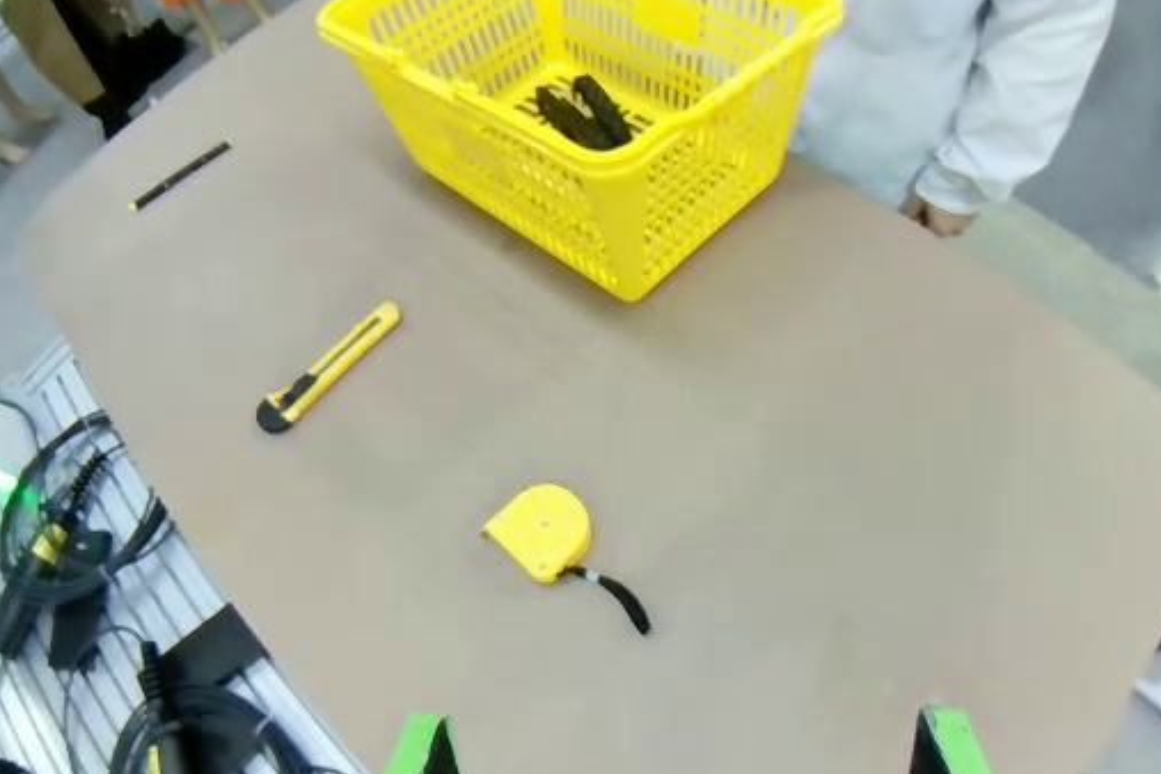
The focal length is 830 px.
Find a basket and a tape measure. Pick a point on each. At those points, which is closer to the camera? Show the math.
Basket: pixel (589, 69), depth ≈ 74.6 cm
Tape measure: pixel (536, 534), depth ≈ 53.3 cm
Compare the depths: 53.3 < 74.6
Closer to the camera: tape measure
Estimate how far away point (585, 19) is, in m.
0.698
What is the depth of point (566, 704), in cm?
50.6
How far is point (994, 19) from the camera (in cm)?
59.3
